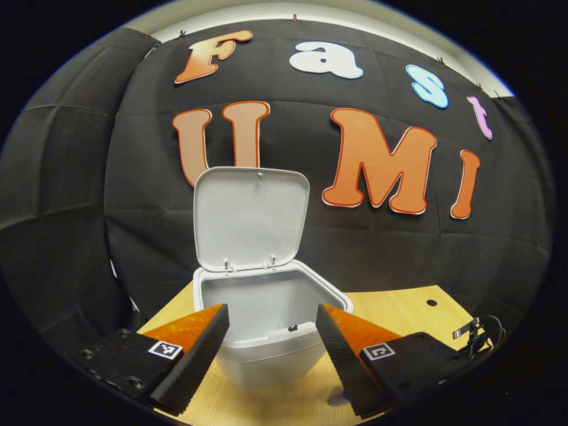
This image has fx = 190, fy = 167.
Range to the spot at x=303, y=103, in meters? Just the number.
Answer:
0.463
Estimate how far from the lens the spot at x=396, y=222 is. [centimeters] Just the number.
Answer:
56.3
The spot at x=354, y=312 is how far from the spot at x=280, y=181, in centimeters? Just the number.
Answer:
59.7
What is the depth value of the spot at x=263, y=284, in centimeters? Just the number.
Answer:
39.1
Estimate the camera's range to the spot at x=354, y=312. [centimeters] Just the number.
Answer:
57.8
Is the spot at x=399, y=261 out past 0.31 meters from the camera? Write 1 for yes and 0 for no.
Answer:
1
